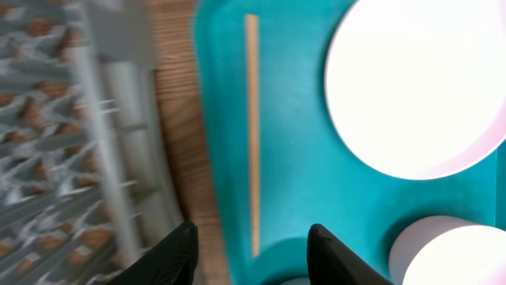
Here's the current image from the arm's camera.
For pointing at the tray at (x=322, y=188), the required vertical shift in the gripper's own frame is down.
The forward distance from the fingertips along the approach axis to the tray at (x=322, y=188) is 0.148 m.
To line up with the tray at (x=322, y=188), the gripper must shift right.
